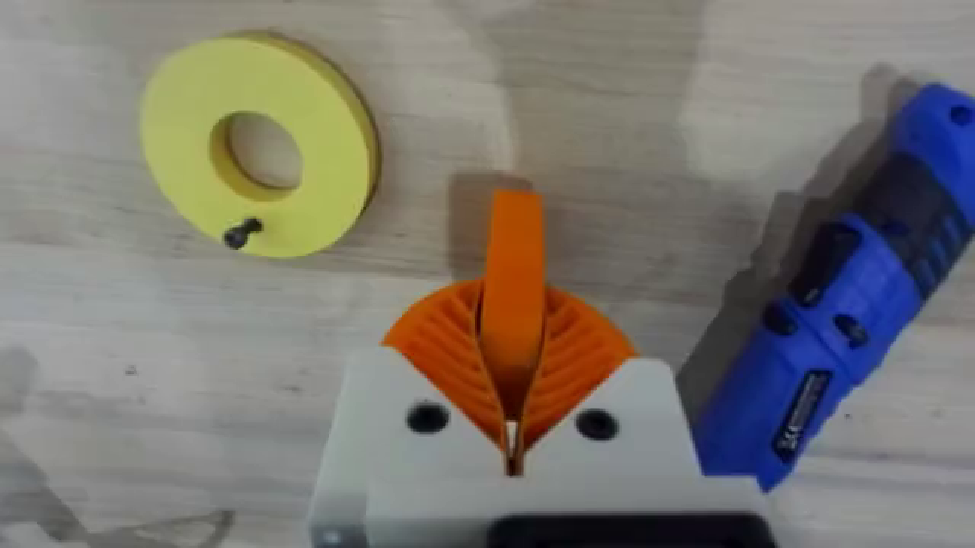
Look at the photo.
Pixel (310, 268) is 0.000m above the tabletop.
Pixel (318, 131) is 0.016m above the tabletop.
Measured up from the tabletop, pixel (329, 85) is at 0.016m.
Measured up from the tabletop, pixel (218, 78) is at 0.016m.
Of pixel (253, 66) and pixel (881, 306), pixel (881, 306) is higher.
